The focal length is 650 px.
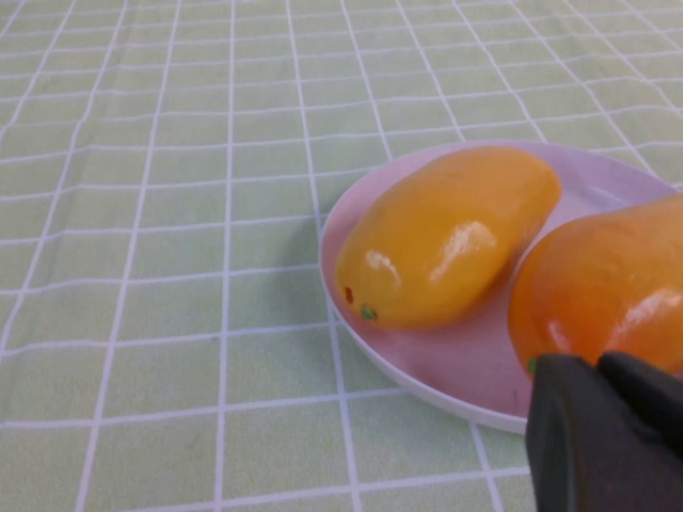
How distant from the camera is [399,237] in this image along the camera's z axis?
0.250 m

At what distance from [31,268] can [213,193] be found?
0.101 meters

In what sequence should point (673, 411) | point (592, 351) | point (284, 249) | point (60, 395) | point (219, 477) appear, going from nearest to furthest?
point (673, 411), point (592, 351), point (219, 477), point (60, 395), point (284, 249)

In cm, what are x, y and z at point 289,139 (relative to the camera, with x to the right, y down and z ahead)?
(-3.0, -8.2, 40.5)

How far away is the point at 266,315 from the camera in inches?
11.56

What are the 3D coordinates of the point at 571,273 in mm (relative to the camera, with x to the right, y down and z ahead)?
(81, 1, 225)

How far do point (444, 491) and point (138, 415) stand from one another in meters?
0.120

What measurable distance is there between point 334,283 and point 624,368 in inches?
6.89

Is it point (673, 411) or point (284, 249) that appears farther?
point (284, 249)

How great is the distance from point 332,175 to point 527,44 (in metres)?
0.224

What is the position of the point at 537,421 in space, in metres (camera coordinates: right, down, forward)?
(0.034, 0.026, 0.110)

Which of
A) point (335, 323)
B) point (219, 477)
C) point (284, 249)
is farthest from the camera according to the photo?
point (284, 249)

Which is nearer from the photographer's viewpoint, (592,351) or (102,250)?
(592,351)

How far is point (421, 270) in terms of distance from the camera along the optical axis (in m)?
0.244

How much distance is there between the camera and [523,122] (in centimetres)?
41.3

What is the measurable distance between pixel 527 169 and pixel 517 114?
14.7cm

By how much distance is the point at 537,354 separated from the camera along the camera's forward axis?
0.741ft

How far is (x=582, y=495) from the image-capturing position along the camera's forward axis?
0.220 ft

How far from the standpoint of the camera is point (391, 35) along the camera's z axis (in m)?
0.513

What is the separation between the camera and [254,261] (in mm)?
321

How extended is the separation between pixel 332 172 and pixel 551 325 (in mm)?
190

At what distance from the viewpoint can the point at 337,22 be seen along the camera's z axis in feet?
1.754

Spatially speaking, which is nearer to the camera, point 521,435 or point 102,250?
point 521,435
